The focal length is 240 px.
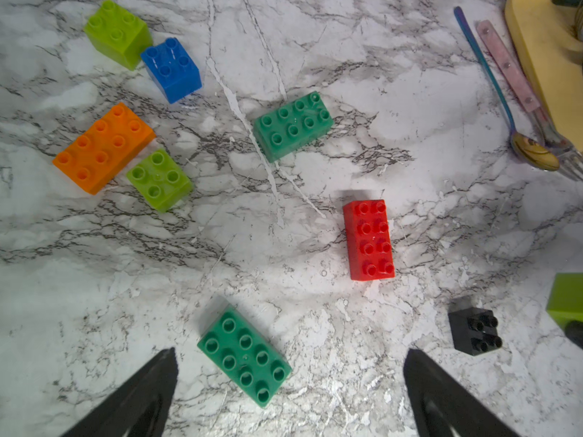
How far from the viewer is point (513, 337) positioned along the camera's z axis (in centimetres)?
24.4

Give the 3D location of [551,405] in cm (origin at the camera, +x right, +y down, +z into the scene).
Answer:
(25.7, 17.4, 24.3)

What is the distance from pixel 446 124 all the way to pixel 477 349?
0.20 metres

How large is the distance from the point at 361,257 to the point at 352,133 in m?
0.11

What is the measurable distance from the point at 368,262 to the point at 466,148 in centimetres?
17.4

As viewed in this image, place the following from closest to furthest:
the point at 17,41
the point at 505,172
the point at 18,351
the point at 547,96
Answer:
the point at 18,351 → the point at 17,41 → the point at 505,172 → the point at 547,96

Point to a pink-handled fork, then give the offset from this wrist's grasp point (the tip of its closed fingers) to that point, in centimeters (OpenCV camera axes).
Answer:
(520, 79), offset (26.3, -20.1, 19.3)

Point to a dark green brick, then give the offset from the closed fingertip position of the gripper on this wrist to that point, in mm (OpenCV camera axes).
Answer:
(244, 355), offset (-31, 38, 74)

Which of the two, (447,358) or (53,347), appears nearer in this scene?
(53,347)

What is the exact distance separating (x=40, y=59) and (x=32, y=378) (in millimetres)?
213

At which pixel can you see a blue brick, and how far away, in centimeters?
[172, 69], 18.4 centimeters

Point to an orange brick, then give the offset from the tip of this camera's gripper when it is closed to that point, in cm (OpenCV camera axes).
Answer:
[104, 147], offset (-13.5, -10.0, 8.2)

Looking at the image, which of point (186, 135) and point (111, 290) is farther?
point (186, 135)

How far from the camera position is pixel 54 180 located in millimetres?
174

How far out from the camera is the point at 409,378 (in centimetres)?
9.0

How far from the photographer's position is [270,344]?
0.19 meters

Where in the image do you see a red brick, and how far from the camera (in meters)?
(368, 240), 0.203 meters

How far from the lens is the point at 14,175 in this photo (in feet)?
0.55

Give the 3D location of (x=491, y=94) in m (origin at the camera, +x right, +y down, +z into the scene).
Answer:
(0.228, -0.133, 0.286)

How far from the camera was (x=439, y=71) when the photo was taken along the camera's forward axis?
0.27m

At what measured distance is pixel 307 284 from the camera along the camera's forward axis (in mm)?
205

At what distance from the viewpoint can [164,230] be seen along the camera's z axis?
7.32 inches
